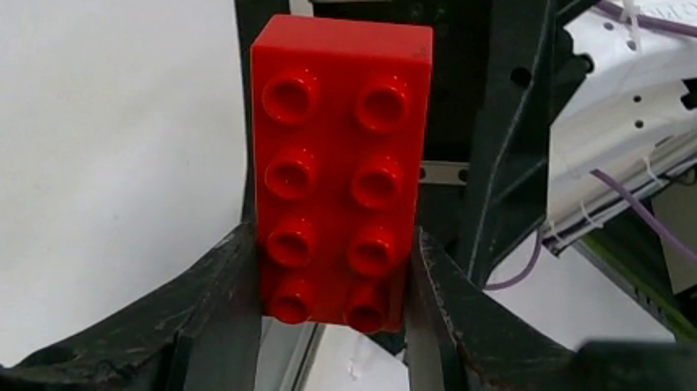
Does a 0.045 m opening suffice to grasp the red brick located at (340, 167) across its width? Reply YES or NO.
YES
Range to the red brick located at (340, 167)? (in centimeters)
approx. 11.9 cm
